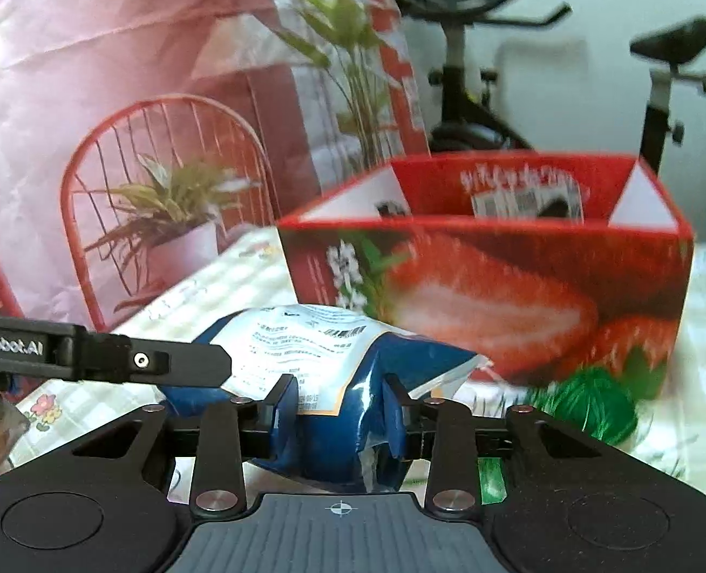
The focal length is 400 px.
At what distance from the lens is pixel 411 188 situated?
0.49 metres

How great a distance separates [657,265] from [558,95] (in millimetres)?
1157

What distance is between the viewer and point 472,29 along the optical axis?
1146 millimetres

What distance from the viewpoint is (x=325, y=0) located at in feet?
2.47

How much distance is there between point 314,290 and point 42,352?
246mm

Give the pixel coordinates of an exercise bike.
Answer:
(667, 72)

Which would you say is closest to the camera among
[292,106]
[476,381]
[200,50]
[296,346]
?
[296,346]

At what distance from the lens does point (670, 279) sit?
0.604 feet

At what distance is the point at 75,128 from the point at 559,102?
1.28 m

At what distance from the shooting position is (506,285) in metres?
0.25

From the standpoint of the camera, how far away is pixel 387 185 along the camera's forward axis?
472 millimetres

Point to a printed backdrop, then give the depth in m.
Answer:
[112, 99], 0.527 m

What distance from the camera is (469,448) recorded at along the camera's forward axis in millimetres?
73

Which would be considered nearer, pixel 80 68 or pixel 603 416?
pixel 603 416

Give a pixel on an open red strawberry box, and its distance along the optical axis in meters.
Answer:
[490, 288], 0.252 meters

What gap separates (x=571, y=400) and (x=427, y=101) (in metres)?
1.13

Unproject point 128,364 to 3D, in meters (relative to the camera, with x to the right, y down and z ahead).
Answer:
(-0.083, 0.029, 0.131)

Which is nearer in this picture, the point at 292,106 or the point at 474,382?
the point at 474,382

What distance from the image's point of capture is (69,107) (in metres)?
0.48

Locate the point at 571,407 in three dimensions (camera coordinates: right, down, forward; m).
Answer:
(0.123, 0.067, 0.196)
